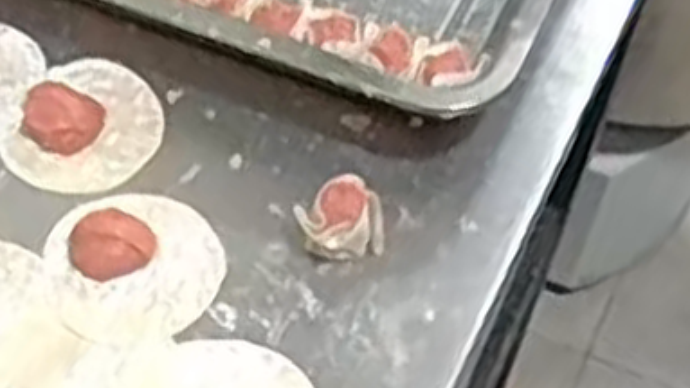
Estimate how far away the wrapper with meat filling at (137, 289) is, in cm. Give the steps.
Opposite edges: (45, 266), (227, 266)
Physical size ≈ 8.6 cm
Size in pixels = 227 − 45 = 182 px
Focal length ≈ 1300 px
Depth = focal length × physical size / size in pixels = 1300 × 8.6 / 182 = 61.4 cm
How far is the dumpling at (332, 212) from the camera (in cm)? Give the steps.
Opposite edges: (293, 216), (383, 216)
Physical size ≈ 4.2 cm
Size in pixels = 383 − 293 = 90 px
Depth = focal length × physical size / size in pixels = 1300 × 4.2 / 90 = 60.7 cm
